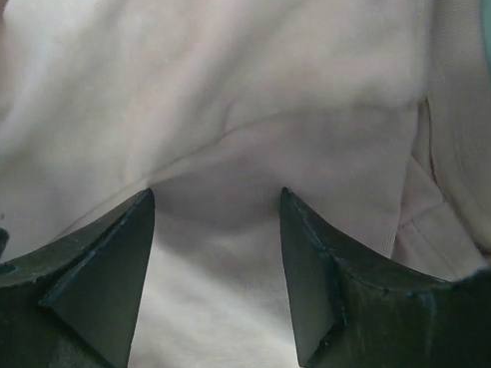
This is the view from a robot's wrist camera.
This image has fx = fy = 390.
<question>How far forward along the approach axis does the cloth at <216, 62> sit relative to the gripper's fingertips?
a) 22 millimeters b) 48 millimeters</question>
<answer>a)</answer>
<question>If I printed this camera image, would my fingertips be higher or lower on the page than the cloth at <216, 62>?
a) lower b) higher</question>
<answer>a)</answer>
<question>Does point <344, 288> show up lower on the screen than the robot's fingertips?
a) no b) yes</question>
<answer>b)</answer>
